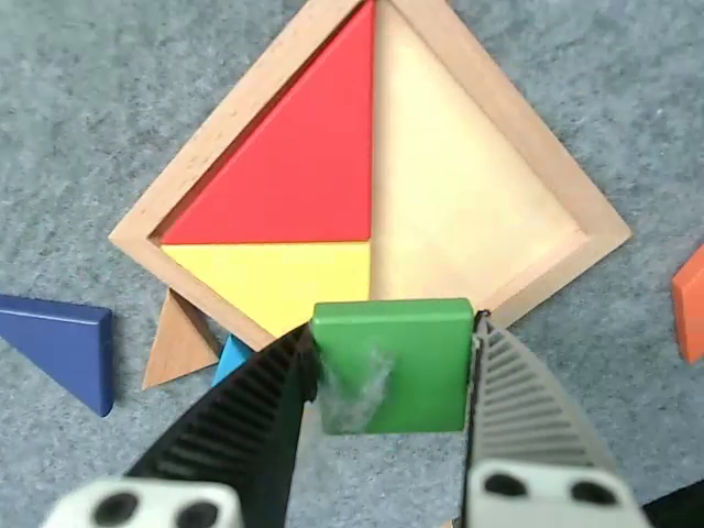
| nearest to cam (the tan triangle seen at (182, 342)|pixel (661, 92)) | Pixel (661, 92). |
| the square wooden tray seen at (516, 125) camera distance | 14.3 cm. |
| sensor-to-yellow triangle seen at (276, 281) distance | 16.4 cm. |
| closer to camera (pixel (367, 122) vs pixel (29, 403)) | Pixel (367, 122). |
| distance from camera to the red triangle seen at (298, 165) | 14.6 cm. |
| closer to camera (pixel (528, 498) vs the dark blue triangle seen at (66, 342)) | Pixel (528, 498). |
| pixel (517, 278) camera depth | 16.7 cm. |
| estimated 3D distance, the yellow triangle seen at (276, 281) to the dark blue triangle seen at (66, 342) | 8.0 cm. |
